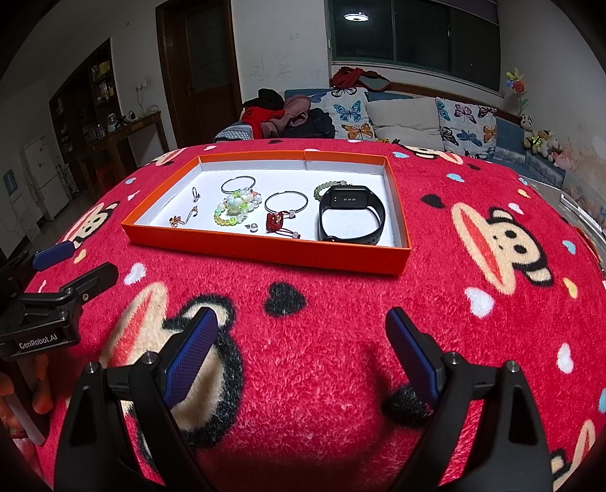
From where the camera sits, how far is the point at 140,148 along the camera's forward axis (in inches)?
86.08

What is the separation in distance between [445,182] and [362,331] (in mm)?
277

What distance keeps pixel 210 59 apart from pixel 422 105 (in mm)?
2016

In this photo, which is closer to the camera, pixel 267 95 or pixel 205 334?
pixel 205 334

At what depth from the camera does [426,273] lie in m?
0.180

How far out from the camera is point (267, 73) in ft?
5.172

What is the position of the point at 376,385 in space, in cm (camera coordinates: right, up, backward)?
(4.3, -8.3, -11.6)

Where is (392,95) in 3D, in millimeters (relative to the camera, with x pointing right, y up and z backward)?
(692, 1175, -1434)

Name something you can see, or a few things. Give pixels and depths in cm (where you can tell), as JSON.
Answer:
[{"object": "green-yellow bead bracelet", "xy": [236, 208]}, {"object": "orange tray", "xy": [265, 248], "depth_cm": 18.1}, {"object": "red knotted charm", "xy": [276, 221], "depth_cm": 22.3}, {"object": "black smart band", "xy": [350, 214]}]

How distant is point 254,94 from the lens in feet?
5.630

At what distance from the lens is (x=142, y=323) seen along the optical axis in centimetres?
14.9

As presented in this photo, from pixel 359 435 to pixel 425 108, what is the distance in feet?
6.232

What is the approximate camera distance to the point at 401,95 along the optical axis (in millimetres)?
1427

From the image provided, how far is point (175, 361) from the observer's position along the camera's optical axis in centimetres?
6.6

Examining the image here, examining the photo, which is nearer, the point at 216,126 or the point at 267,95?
the point at 267,95

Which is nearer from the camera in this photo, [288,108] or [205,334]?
[205,334]

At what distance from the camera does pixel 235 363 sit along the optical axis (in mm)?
129

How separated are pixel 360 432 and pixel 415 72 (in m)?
2.715
